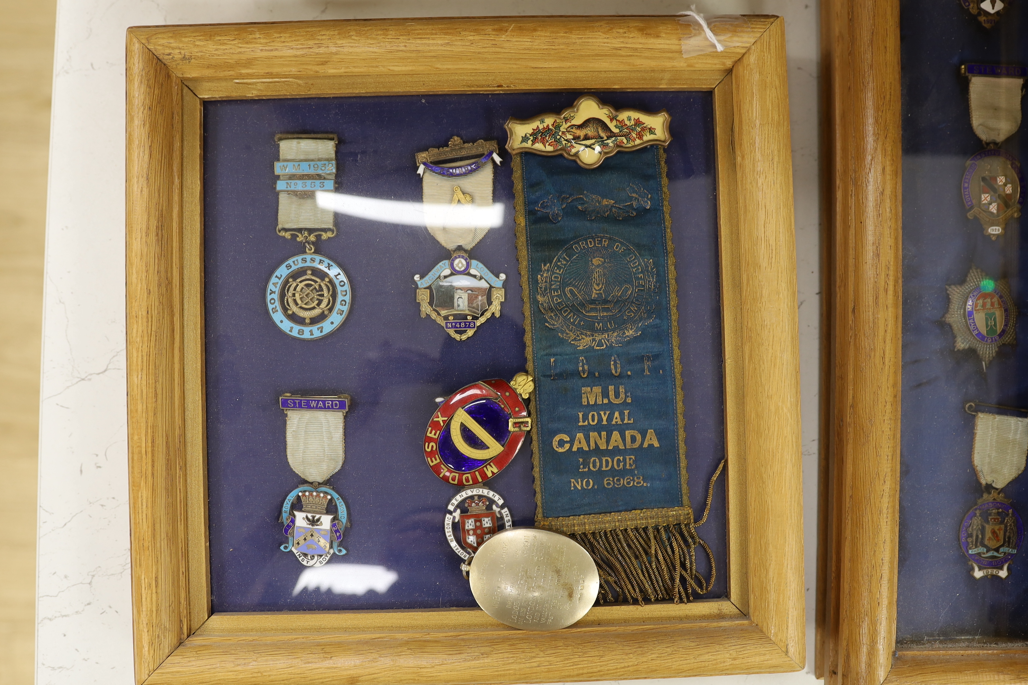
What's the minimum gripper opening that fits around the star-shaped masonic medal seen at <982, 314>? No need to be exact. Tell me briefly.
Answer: Around 4 centimetres across.
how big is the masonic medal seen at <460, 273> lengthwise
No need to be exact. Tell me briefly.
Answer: It comes to about 9 centimetres.
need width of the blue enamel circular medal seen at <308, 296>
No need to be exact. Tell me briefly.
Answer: Maybe 4 centimetres.
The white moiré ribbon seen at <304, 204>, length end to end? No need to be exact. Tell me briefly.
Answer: Best guess, 4 centimetres.
